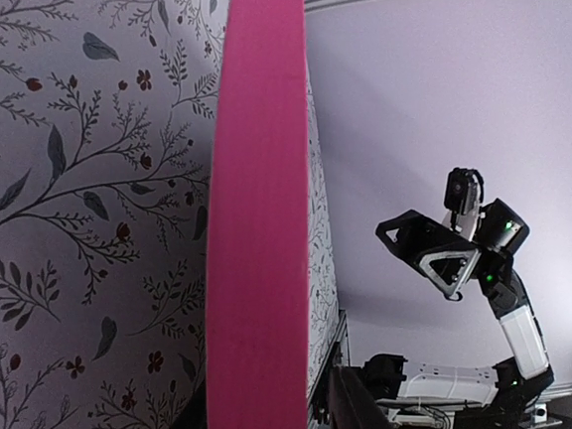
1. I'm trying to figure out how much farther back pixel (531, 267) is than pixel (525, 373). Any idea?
18.5 cm
